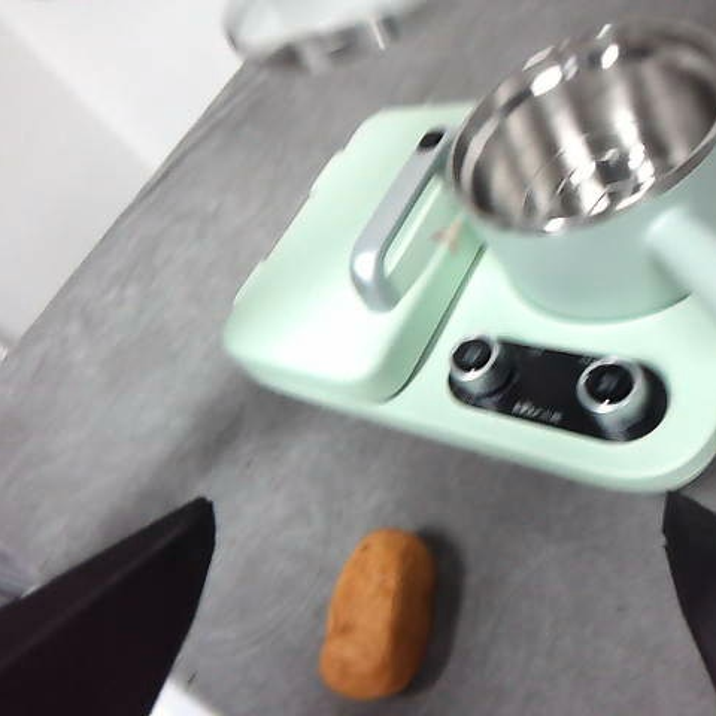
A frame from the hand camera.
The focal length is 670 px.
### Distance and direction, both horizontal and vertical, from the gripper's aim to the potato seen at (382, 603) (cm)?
left by 3.1, down by 18.2

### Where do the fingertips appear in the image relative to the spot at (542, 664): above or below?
above

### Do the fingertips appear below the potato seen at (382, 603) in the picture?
no

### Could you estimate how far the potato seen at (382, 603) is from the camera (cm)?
36.1

